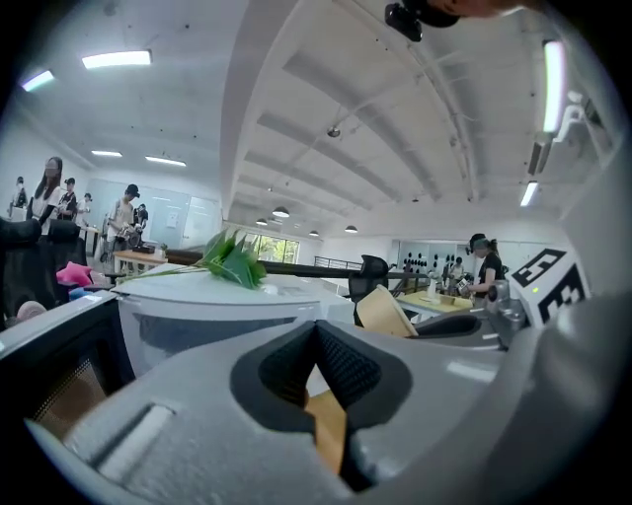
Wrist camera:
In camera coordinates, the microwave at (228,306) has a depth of 0.7 ft.
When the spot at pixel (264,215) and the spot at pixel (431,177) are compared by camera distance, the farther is the spot at pixel (264,215).
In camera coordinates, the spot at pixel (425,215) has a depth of 15.0 ft.
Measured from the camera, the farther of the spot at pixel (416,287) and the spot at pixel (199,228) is the spot at pixel (199,228).
